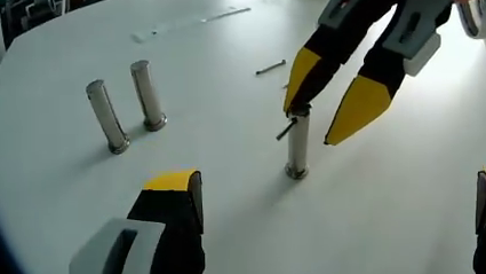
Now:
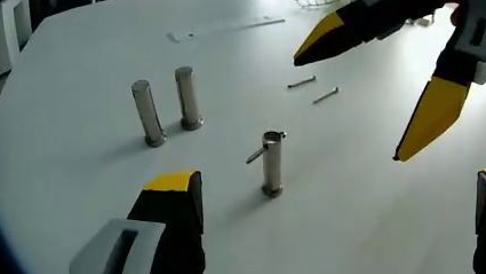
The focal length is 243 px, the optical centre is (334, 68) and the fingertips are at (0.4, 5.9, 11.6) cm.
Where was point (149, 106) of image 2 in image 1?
[107, 109]
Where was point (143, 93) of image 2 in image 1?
[98, 94]
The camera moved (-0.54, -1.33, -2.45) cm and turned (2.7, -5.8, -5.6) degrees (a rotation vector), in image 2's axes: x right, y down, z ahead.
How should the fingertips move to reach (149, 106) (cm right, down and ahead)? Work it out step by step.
Match in image 1: (107, 109)
Lens distortion: too large to triangulate
Depth ≈ 17.1 cm
Right of the camera ≈ -16.7 cm
Down from the camera ≈ 3.4 cm
Offset = (right, down, depth) - fingertips = (-16.7, 3.4, 17.1) - (0.4, 5.9, 11.6) = (-17.1, -2.5, 5.5) cm
Would closing now pinch that exact spot? no
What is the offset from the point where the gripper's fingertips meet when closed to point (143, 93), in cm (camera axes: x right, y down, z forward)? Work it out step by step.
Match in image 1: (98, 94)
Lens distortion: too large to triangulate
Depth ≈ 16.3 cm
Right of the camera ≈ -16.7 cm
Down from the camera ≈ 2.2 cm
Offset = (right, down, depth) - fingertips = (-16.7, 2.2, 16.3) - (0.4, 5.9, 11.6) = (-17.1, -3.7, 4.7) cm
Would closing now pinch that exact spot? no
